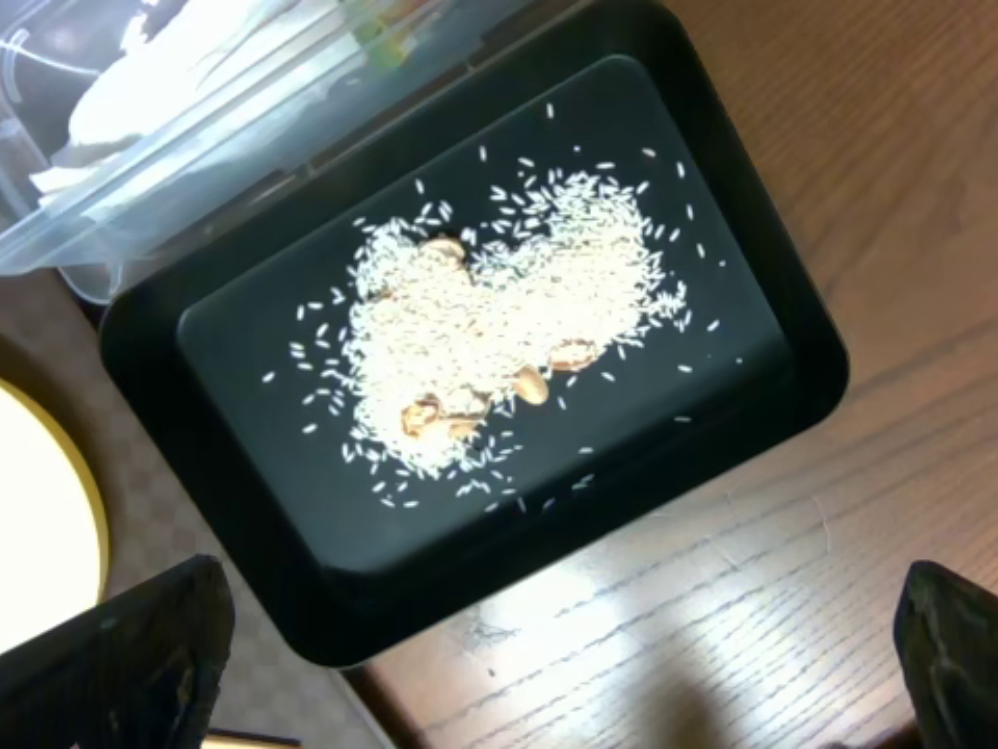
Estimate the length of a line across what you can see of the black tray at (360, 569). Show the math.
Actual size ~ 27.4 cm
Edges: (186, 485), (759, 185)
Size in pixels = sqrt((759 - 186)**2 + (485 - 185)**2) = 647 px
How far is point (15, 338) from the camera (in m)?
0.316
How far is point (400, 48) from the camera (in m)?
0.266
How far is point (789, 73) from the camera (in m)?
0.293
